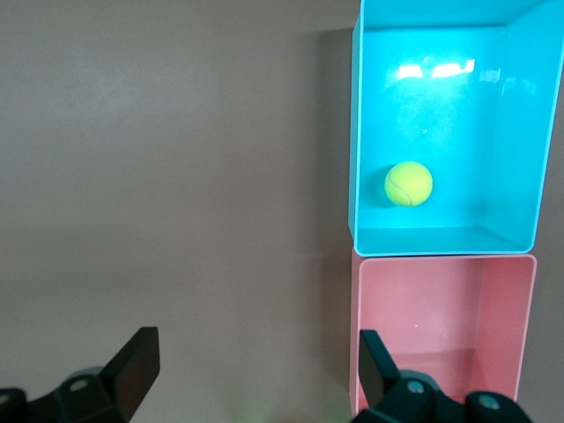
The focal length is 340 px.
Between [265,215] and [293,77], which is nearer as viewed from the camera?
[293,77]

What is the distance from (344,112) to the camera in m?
0.508

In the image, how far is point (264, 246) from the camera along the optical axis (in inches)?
21.81

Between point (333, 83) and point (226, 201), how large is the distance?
240 millimetres

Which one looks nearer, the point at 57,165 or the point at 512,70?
the point at 512,70

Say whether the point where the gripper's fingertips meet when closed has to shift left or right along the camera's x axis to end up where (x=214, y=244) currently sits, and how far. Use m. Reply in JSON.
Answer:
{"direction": "left", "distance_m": 0.102}

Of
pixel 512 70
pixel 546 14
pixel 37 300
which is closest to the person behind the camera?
pixel 546 14

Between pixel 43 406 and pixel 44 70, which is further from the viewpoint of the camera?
pixel 44 70

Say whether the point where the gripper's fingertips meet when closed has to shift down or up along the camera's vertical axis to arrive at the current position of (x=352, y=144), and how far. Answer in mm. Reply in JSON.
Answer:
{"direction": "up", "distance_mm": 156}

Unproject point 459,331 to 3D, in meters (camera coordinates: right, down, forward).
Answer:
(0.304, 0.206, 0.586)

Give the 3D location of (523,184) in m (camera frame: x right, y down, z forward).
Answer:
(0.323, -0.038, 0.457)

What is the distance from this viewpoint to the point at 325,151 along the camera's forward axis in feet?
1.707

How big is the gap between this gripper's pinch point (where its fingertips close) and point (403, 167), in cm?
38.1

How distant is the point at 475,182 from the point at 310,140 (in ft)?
0.875

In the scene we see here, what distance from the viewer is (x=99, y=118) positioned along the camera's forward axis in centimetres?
51.1

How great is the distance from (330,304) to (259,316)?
12.3 centimetres

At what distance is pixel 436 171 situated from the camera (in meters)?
0.527

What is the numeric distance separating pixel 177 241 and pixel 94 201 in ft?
0.474

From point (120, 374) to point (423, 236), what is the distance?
1.566 ft

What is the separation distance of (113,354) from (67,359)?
0.274 ft

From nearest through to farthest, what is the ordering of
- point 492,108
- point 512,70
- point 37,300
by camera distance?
point 512,70
point 492,108
point 37,300

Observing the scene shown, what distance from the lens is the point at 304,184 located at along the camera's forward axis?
53.2 cm

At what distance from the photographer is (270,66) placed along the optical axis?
49.4 centimetres

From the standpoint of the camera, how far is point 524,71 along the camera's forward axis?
0.450m

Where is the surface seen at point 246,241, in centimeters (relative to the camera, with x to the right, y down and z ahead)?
(-6.1, 4.7, 55.2)

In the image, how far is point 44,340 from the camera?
592mm

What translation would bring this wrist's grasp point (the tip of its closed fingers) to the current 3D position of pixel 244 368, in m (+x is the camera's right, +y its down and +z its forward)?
(-0.060, 0.218, 0.441)
